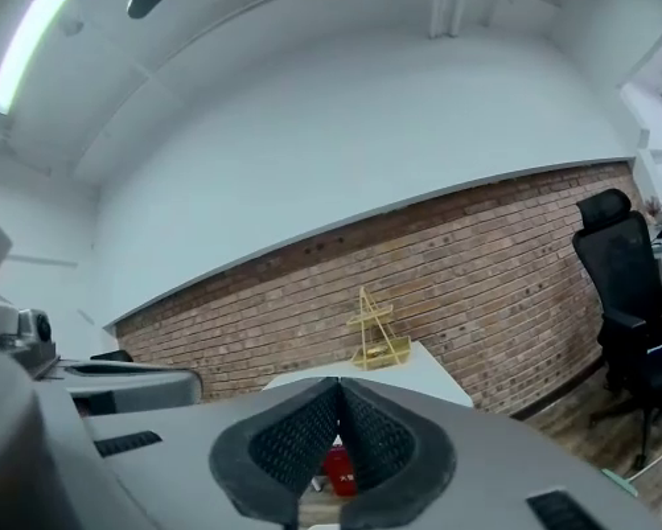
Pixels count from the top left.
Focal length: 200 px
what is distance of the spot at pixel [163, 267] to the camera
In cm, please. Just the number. 117.6
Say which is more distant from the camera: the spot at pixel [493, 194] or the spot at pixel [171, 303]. spot at pixel [171, 303]
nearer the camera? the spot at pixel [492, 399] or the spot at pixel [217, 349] spot at pixel [492, 399]
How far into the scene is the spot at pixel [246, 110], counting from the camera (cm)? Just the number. 118.8
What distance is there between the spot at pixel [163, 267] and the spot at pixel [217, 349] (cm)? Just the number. 68.7
